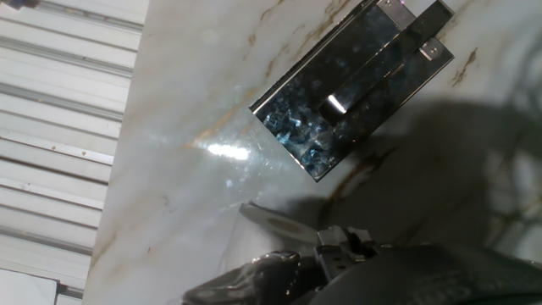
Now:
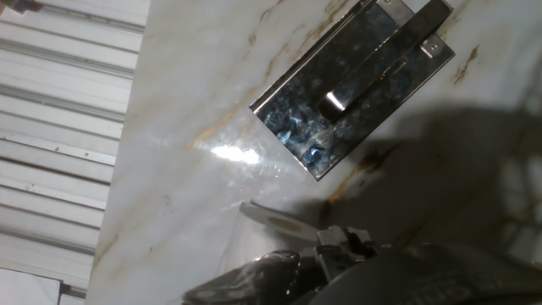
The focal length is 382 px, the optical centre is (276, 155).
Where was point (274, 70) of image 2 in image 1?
[274, 71]
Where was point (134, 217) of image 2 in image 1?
[132, 217]
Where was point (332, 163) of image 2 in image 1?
[331, 165]
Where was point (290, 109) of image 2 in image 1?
[289, 110]
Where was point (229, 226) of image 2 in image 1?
[227, 227]
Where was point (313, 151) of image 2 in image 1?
[313, 152]
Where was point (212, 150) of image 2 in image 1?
[211, 150]
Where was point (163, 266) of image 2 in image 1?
[162, 266]
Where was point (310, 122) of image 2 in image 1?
[310, 123]
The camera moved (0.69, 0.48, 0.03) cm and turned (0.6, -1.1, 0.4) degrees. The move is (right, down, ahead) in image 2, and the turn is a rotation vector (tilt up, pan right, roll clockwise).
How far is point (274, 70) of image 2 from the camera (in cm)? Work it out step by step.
In image 1: (274, 71)
Lens distortion: small
Corrected for the turn = (274, 71) rotated by (-0.6, 1.1, -0.4) degrees = (281, 75)
Disparity in x = 281 − 274 = 7 px, too small to triangulate
Depth by eye ≈ 38.6 cm
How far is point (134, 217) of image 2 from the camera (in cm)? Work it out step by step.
In image 1: (132, 217)
Lens distortion: small
Corrected for the turn = (132, 217) rotated by (-0.6, 1.1, -0.4) degrees = (141, 222)
Disparity in x = 141 − 134 = 7 px, too small to triangulate
Depth by eye ≈ 38.9 cm
